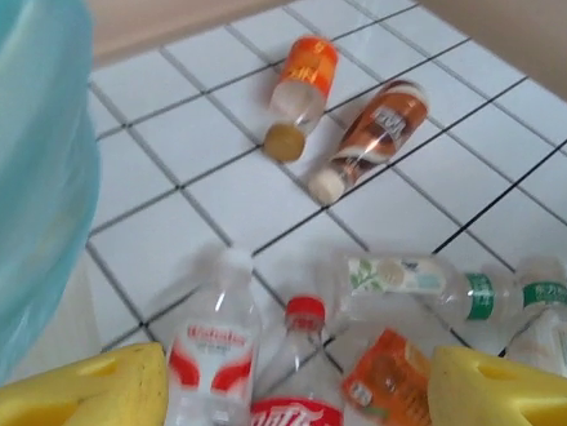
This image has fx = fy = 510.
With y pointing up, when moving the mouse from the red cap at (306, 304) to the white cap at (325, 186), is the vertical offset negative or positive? positive
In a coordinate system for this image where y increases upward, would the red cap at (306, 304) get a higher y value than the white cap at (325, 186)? no
